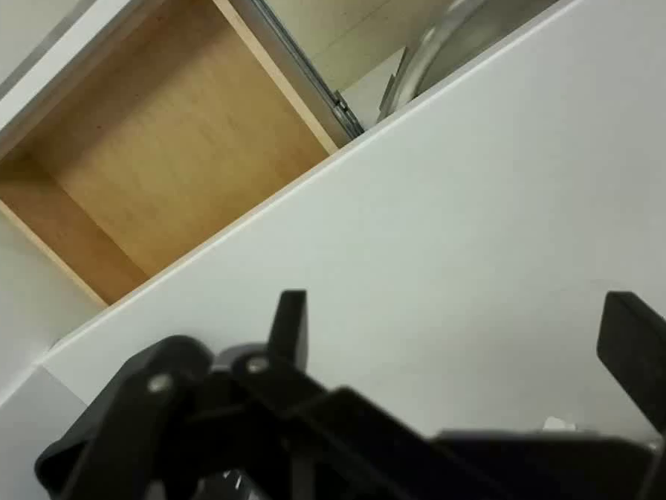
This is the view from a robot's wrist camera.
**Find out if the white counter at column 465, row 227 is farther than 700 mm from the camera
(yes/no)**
no

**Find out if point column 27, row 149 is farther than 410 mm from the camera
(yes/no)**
yes

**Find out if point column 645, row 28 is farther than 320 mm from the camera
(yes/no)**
yes

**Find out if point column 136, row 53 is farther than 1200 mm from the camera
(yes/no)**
no

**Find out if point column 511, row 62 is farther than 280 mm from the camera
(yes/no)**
yes

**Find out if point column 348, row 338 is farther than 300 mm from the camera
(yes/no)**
yes

